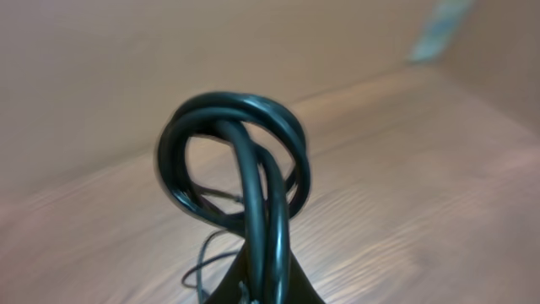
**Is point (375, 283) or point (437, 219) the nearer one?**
point (375, 283)

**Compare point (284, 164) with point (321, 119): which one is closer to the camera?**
point (284, 164)

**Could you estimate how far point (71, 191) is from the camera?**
50.6 cm

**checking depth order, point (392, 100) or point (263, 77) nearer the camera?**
point (263, 77)

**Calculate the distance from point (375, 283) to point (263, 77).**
46.8 cm

